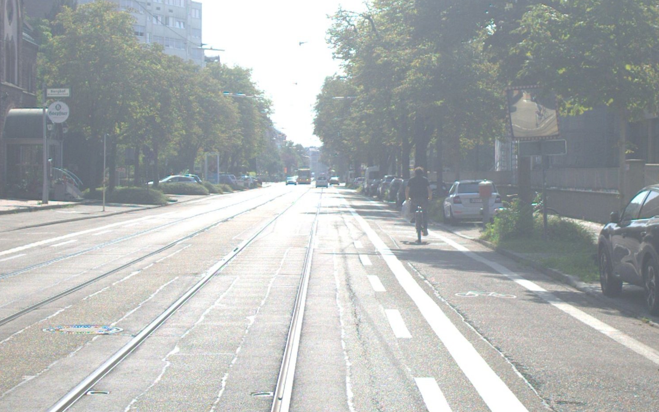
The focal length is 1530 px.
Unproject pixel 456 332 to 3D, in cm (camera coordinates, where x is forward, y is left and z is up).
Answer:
(1505, -125, -124)

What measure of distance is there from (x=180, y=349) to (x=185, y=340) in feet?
2.82

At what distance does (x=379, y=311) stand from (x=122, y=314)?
2.86 meters

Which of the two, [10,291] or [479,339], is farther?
[10,291]

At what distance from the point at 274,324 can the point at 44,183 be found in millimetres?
56790

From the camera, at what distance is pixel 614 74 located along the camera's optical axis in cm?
2401

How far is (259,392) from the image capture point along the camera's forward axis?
10766 millimetres

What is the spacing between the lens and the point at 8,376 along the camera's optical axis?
11.3 m

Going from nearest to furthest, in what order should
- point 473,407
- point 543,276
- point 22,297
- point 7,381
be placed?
point 473,407, point 7,381, point 22,297, point 543,276

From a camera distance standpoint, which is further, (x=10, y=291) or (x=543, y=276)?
(x=543, y=276)

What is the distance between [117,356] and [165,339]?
4.58ft

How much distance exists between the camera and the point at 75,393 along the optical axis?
34.5 feet

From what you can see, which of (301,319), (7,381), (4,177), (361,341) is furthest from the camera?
(4,177)

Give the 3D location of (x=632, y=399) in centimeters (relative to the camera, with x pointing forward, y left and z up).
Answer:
(1089, -215, -137)

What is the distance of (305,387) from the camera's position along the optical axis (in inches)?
432

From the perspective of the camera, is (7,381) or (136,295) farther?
(136,295)

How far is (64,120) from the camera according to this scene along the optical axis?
70619 mm

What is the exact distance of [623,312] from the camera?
61.0 ft

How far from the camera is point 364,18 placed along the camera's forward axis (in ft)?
237

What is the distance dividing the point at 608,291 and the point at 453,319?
5.36 metres

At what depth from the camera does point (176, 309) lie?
56.3ft

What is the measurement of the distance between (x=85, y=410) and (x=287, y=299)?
893cm

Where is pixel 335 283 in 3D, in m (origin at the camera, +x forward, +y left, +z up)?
(21.11, -0.08, -1.07)
